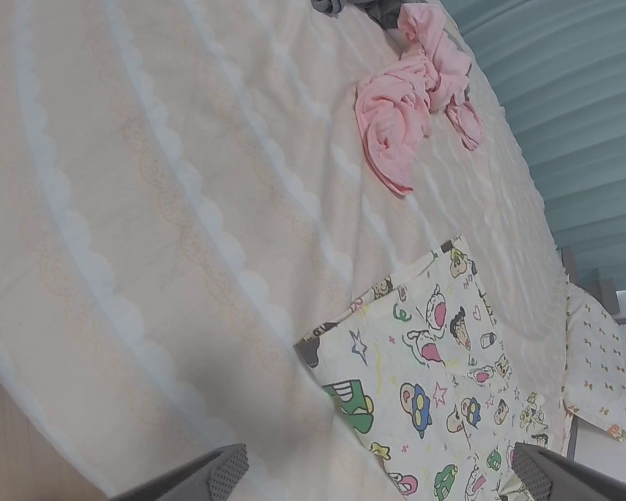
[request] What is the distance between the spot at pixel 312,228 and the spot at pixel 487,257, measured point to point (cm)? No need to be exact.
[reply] 35 cm.
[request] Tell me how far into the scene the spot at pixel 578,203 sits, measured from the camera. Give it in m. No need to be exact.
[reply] 1.09 m.
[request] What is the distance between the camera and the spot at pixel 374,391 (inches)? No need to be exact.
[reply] 7 in.
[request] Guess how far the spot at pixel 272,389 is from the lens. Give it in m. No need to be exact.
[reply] 0.17 m.
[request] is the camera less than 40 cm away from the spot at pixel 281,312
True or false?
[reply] True.
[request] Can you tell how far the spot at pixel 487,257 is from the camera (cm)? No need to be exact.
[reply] 43 cm.
